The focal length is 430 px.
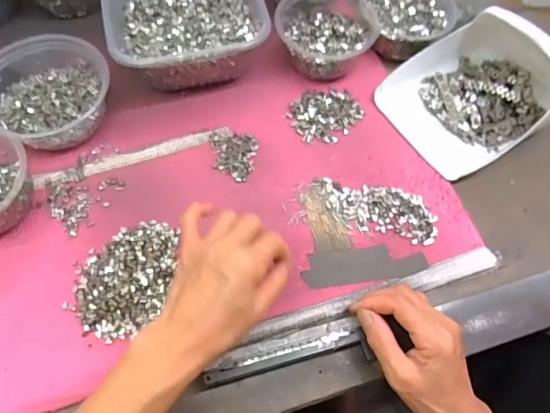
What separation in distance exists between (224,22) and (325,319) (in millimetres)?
359

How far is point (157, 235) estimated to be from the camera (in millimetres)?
431

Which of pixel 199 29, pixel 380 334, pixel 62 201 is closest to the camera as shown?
pixel 380 334

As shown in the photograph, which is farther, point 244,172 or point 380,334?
point 244,172

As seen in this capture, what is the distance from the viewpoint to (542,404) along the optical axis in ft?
1.72

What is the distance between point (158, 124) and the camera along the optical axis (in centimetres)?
49.9

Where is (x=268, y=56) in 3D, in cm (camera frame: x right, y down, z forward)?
(-0.8, -18.5, 53.8)

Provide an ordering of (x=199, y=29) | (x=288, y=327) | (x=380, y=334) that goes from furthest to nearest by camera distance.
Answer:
(x=199, y=29) > (x=288, y=327) > (x=380, y=334)

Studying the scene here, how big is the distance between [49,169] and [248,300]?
288 millimetres

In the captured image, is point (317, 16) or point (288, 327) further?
point (317, 16)

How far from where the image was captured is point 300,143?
0.49 meters

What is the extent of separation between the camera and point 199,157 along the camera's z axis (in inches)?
18.82

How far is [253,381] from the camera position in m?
0.39

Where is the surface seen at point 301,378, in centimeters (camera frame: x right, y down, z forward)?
(2.4, 15.4, 39.0)

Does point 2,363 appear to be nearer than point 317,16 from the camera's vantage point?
Yes

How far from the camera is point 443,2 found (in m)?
0.53

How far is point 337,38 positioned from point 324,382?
0.39 m

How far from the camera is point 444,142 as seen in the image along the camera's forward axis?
49.0 cm

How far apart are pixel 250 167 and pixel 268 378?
0.21 meters

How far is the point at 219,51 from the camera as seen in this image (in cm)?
47.0

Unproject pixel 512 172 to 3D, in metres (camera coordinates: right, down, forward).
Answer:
(0.269, -0.039, 0.485)

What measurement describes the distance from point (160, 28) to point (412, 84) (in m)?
0.31

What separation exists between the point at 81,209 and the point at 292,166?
0.22 meters
